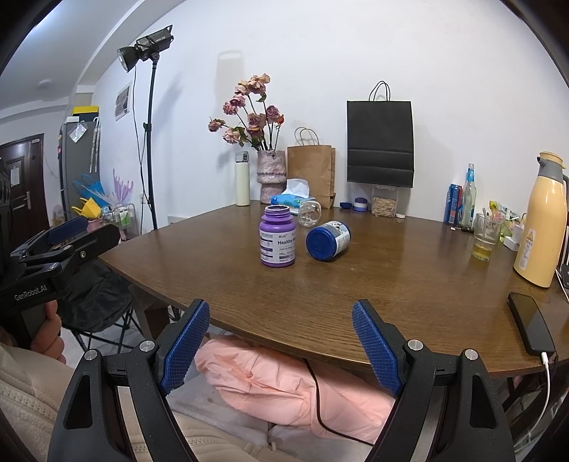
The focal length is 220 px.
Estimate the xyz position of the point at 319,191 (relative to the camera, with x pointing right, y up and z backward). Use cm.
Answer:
(15.7, 20.4, -86.8)

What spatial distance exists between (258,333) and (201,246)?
0.30 m

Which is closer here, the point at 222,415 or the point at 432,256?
the point at 222,415

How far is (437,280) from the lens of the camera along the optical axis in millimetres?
311

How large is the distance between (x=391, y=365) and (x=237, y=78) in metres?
1.28

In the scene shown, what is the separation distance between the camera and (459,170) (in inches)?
25.08

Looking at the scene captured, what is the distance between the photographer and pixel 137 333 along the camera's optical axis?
104.5 cm

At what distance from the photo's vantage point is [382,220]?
702mm

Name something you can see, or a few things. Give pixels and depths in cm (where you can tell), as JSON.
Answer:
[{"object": "table", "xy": [408, 269], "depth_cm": 35.5}, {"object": "clear cup", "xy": [308, 212]}, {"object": "purple bottle", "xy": [277, 236], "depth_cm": 35.7}]

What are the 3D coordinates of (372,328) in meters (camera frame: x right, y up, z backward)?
(0.040, -0.038, -0.084)

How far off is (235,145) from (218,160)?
5.47 inches

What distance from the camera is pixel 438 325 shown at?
20.9 cm

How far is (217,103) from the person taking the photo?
100.9cm

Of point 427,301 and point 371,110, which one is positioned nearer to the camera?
point 427,301

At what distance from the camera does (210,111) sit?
104.5 cm

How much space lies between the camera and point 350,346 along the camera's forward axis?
0.20 m

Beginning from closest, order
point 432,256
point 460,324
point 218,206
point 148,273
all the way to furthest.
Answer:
point 460,324
point 148,273
point 432,256
point 218,206

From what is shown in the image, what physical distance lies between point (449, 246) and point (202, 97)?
1.39 metres
